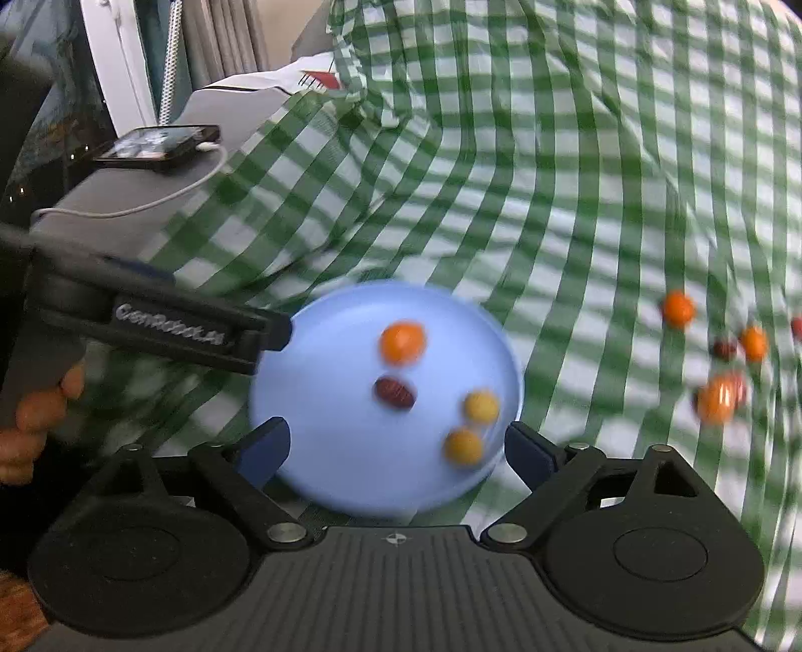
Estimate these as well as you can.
Prompt: Suppose the picture is spun 180°: on which side of the small yellow fruit located at x=463, y=447 does the phone located at x=151, y=148 land, left or right?
(a) left (b) right
Response: b

Prompt: The phone located at x=151, y=148 should sit in the middle of the final image. Trimming is not allowed, only adding canvas: which side, right or left?
(a) left (b) right
Response: a

Prompt: With y growing downward, would a filter keeping objects whose y is greater than the y of the phone located at x=151, y=148 keep the small yellow fruit located at x=463, y=447?
(a) no (b) yes
Response: b

